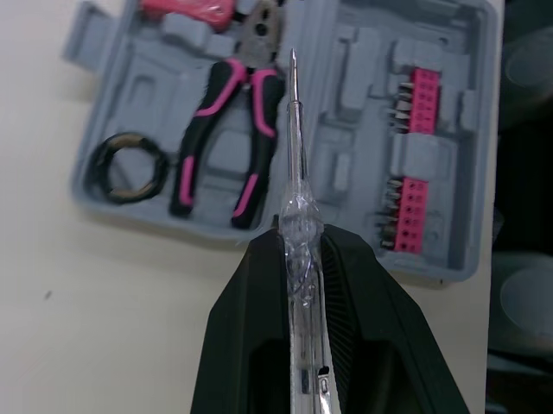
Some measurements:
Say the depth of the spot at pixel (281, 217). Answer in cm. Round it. 10
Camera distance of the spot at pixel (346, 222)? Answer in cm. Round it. 20
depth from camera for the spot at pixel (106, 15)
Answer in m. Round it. 0.23
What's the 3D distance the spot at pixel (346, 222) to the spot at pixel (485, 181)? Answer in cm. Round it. 9
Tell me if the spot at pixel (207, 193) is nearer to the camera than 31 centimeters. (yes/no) Yes.
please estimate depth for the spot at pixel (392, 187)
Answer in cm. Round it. 21
